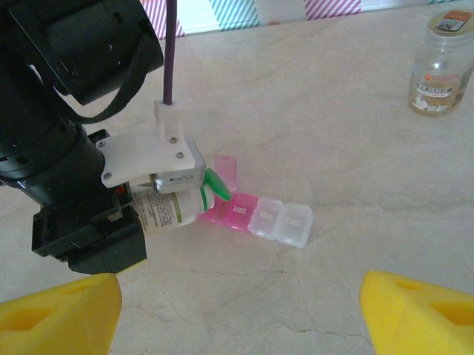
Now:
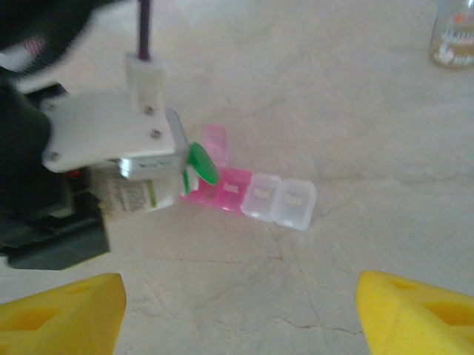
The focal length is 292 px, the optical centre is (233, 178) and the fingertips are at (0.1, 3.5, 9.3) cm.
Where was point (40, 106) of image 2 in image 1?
[95, 143]
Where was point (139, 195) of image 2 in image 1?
[168, 211]
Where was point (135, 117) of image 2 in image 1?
[163, 145]
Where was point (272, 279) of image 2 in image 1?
[274, 290]
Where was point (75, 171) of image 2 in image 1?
[122, 186]
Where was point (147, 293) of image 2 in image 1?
[162, 301]
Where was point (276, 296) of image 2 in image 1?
[277, 304]
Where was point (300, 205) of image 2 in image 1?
[299, 226]
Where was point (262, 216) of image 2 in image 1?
[267, 235]
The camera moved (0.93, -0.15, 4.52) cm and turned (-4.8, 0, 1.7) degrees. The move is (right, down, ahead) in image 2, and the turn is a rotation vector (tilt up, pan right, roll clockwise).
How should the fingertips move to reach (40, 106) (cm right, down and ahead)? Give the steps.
Same point in image 1: (95, 143)
Lens distortion: small
Corrected for the turn = (95, 143) rotated by (4.8, 0, -1.7) degrees = (92, 122)
Parallax in x = 92 - 40 = 52 px
Pixels from centre = 92 - 233 = -141 px
Depth = (focal length * move right - pixels from centre * move ahead) / parallax = (292 * 0.93 - (-141) * 4.52) / 52 = (271.56 - (-637.32)) / 52 = 908.88 / 52 = 17.5 cm
Right of the camera: about -11.7 cm
Down from the camera: about -4.4 cm
Offset = (right, down, depth) - fingertips = (-11.7, -4.4, 17.5) - (0.1, 3.5, 9.3) = (-11.8, -7.9, 8.2) cm
Would closing now pinch that exact spot? no
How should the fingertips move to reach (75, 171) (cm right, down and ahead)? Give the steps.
Same point in image 1: (122, 186)
Lens distortion: small
Corrected for the turn = (122, 186) rotated by (4.8, 0, -1.7) degrees = (122, 165)
Parallax in x = 122 - 75 = 47 px
Pixels from centre = 122 - 233 = -111 px
Depth = (focal length * move right - pixels from centre * move ahead) / parallax = (292 * 0.93 - (-111) * 4.52) / 47 = (271.56 - (-501.72)) / 47 = 773.28 / 47 = 16.5 cm
Right of the camera = (x - centre x) * depth / focal length = (75 - 233) * 16.5 / 292 = -8.9 cm
Down from the camera = (y - centre y) * depth / focal length = (171 - 178) * 16.5 / 292 = -0.4 cm
Offset = (right, down, depth) - fingertips = (-8.9, -0.4, 16.5) - (0.1, 3.5, 9.3) = (-9.0, -3.9, 7.2) cm
Would closing now pinch that exact spot? no
